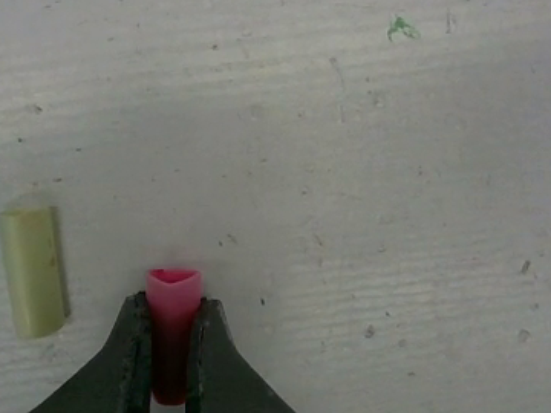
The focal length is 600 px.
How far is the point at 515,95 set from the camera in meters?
0.154

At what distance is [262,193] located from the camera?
0.149m

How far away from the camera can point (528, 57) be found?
15.3 cm

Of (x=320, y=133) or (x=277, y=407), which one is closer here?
(x=277, y=407)

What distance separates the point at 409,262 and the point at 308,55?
2.28 inches

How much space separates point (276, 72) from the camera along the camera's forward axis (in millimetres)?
145

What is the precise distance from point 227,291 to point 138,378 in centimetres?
5.7

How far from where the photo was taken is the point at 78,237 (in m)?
0.144

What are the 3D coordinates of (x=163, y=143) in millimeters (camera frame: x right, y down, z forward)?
(-27, -15, 144)

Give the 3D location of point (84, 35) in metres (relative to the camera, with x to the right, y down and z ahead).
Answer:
(-0.045, -0.040, 0.138)

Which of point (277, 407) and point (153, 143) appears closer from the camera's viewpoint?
point (277, 407)

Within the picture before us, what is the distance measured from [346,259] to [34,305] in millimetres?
78

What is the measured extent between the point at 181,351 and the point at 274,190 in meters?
0.055

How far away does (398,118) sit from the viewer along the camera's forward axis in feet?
0.495

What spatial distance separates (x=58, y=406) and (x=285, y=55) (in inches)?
3.80

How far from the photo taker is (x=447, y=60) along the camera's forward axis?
15.1cm

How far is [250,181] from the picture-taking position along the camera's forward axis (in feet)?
0.485

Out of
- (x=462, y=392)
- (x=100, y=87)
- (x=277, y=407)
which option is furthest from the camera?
(x=462, y=392)

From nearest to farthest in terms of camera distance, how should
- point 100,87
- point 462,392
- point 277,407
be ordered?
point 277,407 → point 100,87 → point 462,392

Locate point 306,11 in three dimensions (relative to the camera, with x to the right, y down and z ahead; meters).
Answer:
(0.007, -0.047, 0.145)

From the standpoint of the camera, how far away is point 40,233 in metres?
0.138

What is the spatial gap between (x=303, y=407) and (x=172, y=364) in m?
0.068

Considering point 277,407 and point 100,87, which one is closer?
point 277,407
